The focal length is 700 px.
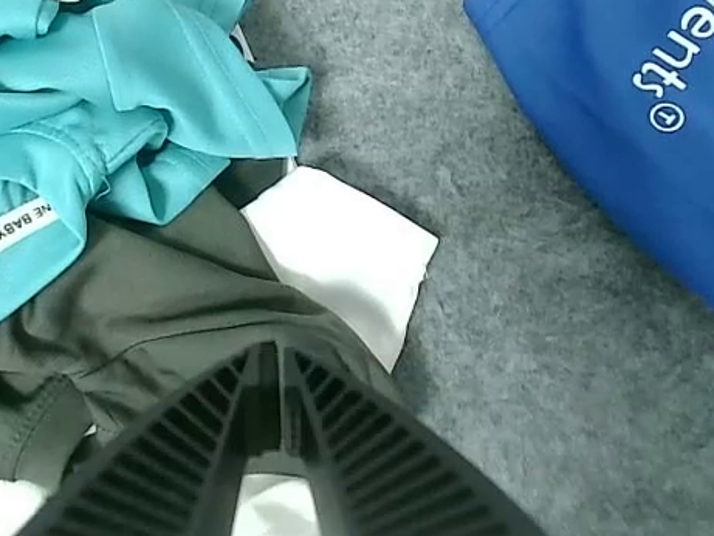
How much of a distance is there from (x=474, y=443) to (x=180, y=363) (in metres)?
0.12

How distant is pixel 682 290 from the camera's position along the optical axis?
11.22 inches

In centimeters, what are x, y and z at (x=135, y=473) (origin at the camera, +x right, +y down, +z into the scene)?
(-3.0, 2.8, 9.5)

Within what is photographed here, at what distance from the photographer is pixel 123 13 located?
22.7 cm

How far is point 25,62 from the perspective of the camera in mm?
219

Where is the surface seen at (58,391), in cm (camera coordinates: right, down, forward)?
(-11.0, 4.6, 25.5)

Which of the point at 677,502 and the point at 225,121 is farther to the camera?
the point at 677,502

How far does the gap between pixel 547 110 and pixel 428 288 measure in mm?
88

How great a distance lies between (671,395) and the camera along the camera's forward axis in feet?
0.92

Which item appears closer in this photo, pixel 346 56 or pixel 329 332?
pixel 329 332

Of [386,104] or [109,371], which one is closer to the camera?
[109,371]

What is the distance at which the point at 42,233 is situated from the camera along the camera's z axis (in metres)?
0.23

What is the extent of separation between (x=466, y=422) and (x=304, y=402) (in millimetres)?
184

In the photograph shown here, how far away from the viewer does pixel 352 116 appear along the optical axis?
30.3 centimetres

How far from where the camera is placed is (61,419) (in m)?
0.25

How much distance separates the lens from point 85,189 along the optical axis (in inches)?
9.03

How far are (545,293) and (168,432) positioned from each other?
21.3cm

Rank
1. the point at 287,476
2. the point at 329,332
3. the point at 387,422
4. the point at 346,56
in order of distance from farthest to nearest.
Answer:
the point at 346,56 > the point at 287,476 > the point at 329,332 > the point at 387,422

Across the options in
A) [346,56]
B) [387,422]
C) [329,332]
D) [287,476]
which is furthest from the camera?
[346,56]

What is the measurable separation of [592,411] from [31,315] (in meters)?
0.21

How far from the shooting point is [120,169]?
0.792ft

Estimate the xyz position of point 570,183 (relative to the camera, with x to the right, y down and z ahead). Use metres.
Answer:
(0.088, -0.035, 0.292)

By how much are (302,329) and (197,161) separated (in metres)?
0.07
